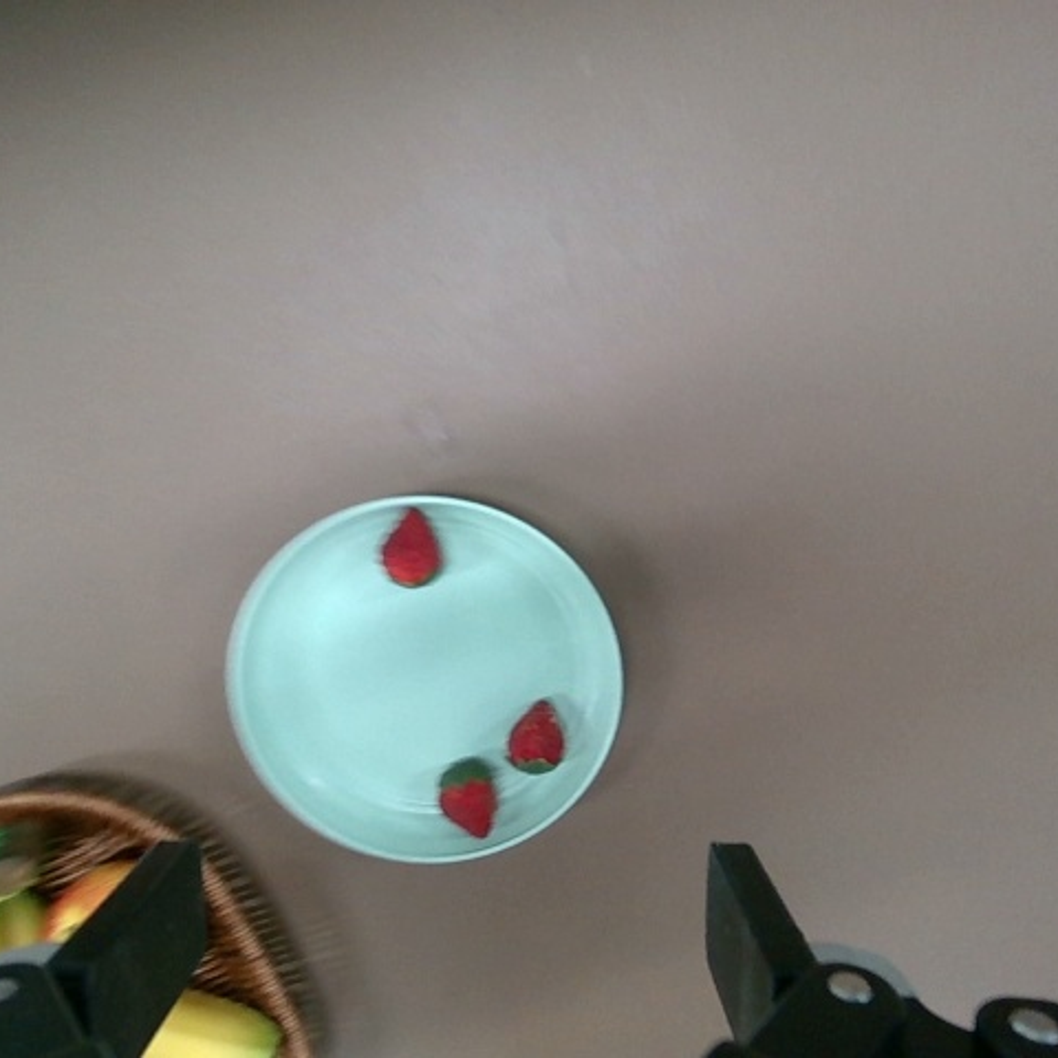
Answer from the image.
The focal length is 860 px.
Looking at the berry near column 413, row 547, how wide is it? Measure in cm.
2.8 cm

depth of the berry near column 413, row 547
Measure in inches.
16.4 in

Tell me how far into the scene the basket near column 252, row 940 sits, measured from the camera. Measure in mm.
455 mm

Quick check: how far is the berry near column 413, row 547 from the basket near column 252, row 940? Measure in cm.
23.3 cm

